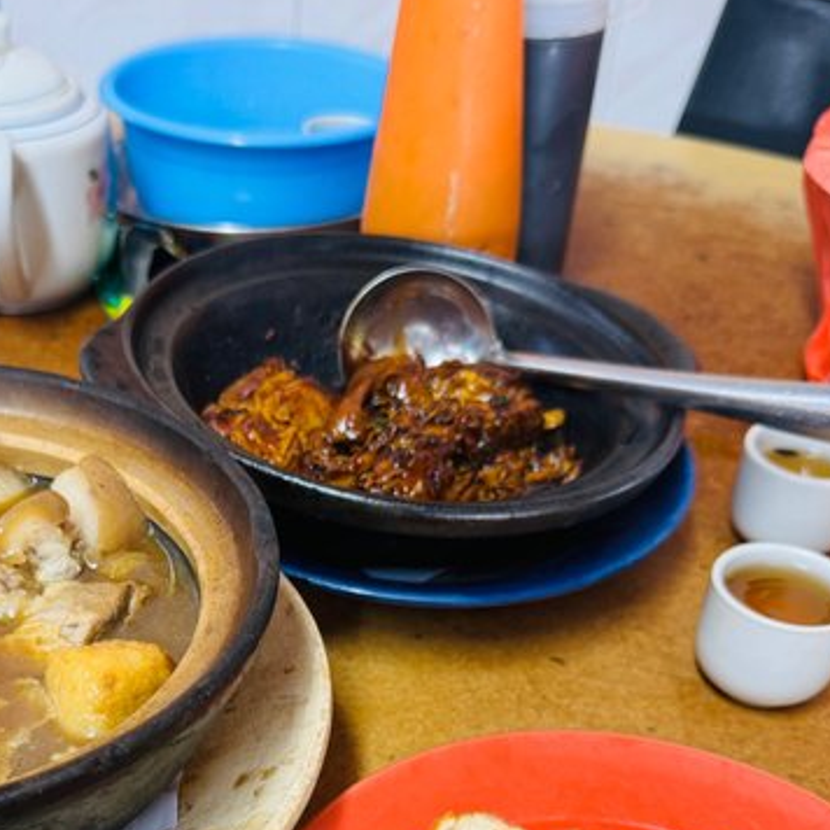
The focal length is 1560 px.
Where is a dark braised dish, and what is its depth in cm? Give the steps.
Location: (399, 432)
Edge pixels: (204, 413), (572, 446)
Apparent span = √((572 − 204)² + (446 − 413)²) = 369 px
Actual span ≈ 14.2 cm
Distance from the camera = focal length × actual span / apparent span = 1560 × 14.2 / 369 = 60.0 cm
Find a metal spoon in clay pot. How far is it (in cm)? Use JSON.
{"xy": [765, 402], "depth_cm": 57.1}
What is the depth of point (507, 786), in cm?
50.0
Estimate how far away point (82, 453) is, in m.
0.510
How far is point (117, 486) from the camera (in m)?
0.491
